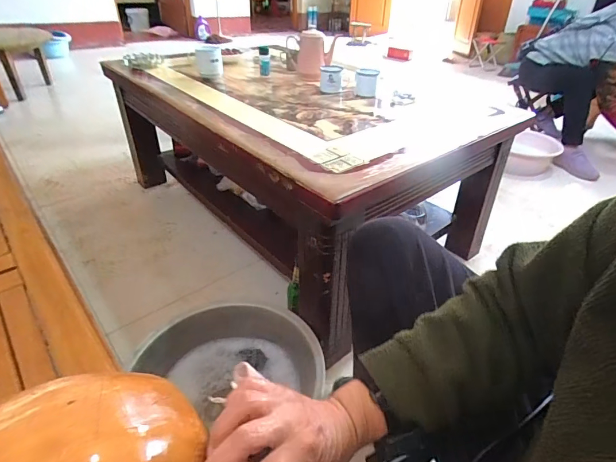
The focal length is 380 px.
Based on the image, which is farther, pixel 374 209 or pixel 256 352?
pixel 256 352

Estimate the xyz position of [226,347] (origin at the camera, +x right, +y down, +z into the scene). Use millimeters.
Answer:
(-203, 292, 988)

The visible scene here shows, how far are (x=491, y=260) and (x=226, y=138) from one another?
104.8 cm

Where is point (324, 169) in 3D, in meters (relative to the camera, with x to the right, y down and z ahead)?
(0.035, -0.126, 0.758)

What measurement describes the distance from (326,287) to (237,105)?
628 millimetres

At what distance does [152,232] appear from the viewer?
1.482 metres

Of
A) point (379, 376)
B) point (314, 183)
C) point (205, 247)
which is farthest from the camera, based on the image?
point (205, 247)

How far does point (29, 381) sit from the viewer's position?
0.555 metres

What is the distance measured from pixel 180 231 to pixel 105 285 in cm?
31.7

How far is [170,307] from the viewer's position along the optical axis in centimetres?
117.4

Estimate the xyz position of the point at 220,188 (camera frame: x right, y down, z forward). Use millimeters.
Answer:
(-326, -162, 1445)

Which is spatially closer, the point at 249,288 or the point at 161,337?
the point at 161,337

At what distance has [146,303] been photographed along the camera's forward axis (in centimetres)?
131.0

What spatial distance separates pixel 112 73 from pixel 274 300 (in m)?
1.024

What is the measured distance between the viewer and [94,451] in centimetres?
25.8

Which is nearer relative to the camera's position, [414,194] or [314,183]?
[314,183]

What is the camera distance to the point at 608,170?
197.6cm

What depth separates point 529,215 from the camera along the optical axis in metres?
1.707

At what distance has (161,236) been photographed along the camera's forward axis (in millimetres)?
1456

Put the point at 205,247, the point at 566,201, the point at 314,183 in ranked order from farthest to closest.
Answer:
the point at 566,201, the point at 205,247, the point at 314,183

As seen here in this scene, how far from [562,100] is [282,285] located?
230.1cm

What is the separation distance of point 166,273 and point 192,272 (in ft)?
0.283

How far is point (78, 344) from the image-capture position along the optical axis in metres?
0.610
